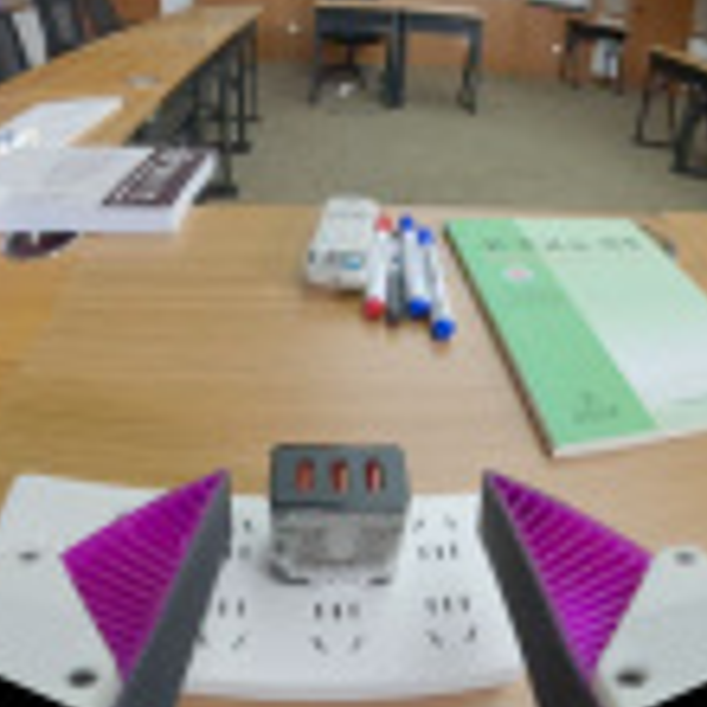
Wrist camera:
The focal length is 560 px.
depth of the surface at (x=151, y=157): 58 centimetres
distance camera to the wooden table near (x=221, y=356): 35 centimetres
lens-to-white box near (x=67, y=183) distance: 51 centimetres
